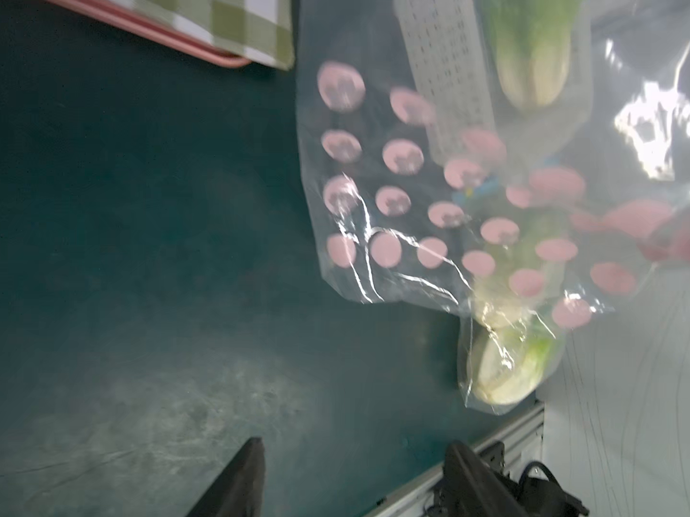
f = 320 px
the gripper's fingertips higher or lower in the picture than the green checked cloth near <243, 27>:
Lower
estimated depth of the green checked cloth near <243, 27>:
23.6cm
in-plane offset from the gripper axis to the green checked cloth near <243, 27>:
Left: 8.2cm and up: 13.5cm
